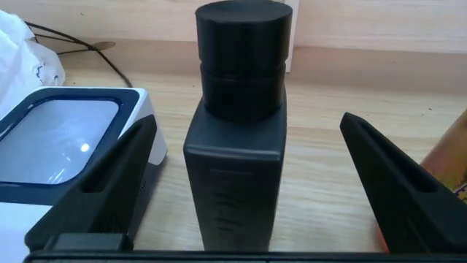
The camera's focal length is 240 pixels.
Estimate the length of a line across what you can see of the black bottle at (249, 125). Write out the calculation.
Physical span ≈ 3.4 cm
Opposite edges: (192, 121), (286, 129)
Apparent span = sqrt((286 - 192)^2 + (129 - 121)^2) = 94 px
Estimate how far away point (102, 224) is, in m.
0.071
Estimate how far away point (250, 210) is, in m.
0.092
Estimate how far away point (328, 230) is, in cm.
16.1
